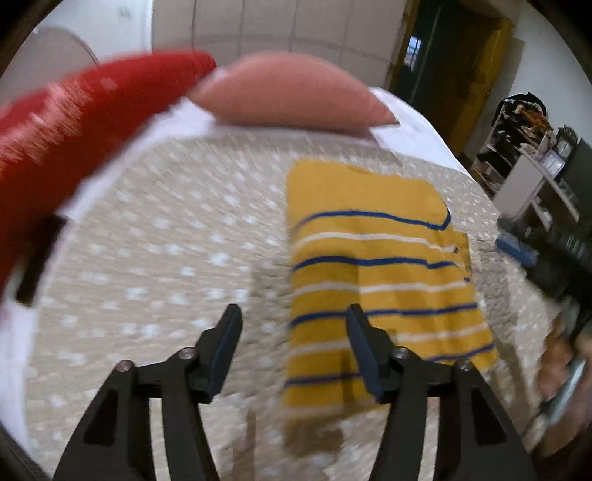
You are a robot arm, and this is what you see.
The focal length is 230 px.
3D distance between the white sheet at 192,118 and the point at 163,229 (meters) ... 0.38
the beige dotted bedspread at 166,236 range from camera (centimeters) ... 24
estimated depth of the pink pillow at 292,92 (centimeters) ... 36
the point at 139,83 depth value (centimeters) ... 32
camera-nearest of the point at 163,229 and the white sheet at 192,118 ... point at 163,229
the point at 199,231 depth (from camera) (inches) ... 10
